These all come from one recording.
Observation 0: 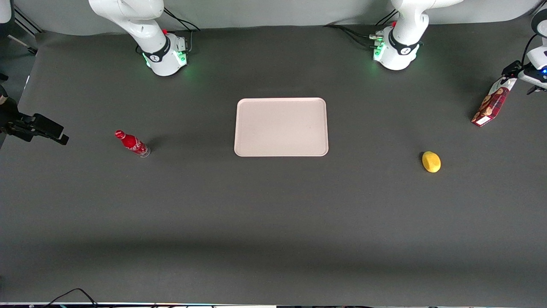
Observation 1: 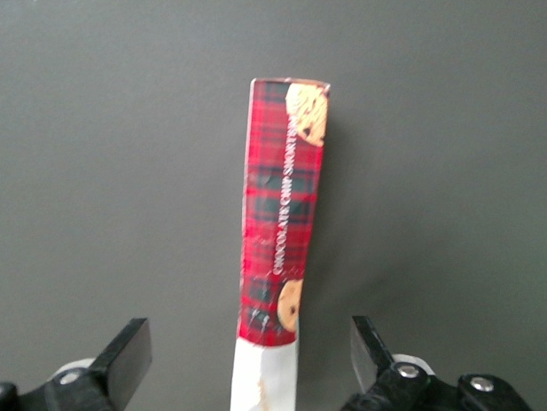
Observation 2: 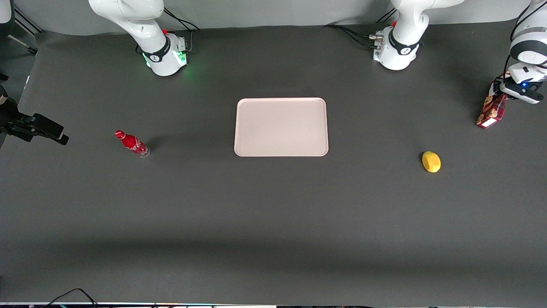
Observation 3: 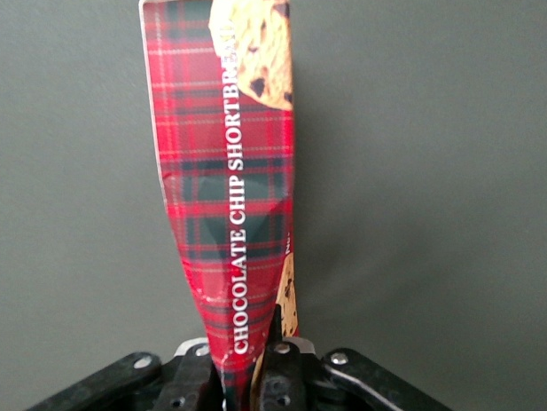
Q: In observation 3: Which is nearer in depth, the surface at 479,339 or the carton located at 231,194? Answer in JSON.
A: {"result": "carton located at 231,194"}
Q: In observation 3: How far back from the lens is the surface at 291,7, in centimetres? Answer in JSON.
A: {"result_cm": 17.2}
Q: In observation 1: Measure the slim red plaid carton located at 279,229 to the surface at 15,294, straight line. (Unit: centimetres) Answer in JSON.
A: {"result_cm": 25.4}
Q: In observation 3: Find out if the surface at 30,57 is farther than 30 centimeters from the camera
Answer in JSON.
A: {"result": false}
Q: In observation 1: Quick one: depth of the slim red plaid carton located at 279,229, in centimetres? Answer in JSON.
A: {"result_cm": 19.0}
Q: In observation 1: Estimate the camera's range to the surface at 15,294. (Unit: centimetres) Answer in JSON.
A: {"result_cm": 29.1}
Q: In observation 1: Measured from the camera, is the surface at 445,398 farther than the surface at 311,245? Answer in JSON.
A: {"result": false}
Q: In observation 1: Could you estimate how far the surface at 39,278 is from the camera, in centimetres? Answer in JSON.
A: {"result_cm": 28.8}
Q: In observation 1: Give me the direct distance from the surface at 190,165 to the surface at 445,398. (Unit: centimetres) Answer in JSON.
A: {"result_cm": 22.3}
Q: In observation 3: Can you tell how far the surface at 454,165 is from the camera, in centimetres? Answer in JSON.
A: {"result_cm": 18.6}
